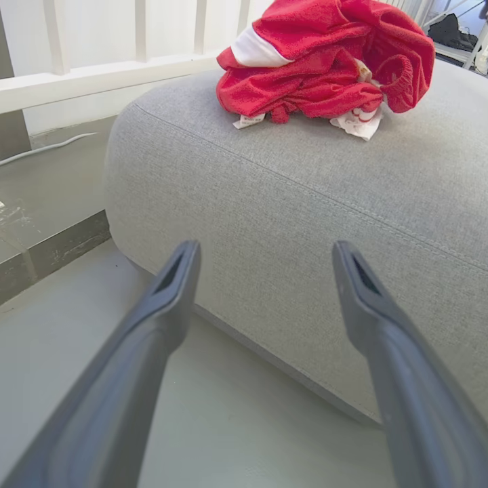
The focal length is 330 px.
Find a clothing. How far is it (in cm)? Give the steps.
Position in the image: (324, 68)
Edges: (218, 56), (432, 75)
Apparent span = sqrt((432 - 218)^2 + (75 - 56)^2) = 215 px
Physical span: about 22.9 cm
Depth = focal length * physical span / apparent span = 330 * 22.9 / 215 = 35.1 cm
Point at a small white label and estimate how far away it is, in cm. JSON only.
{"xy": [361, 123], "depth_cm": 35.1}
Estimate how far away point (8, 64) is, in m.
0.650
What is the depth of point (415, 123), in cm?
40.2
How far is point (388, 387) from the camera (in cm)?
6.8
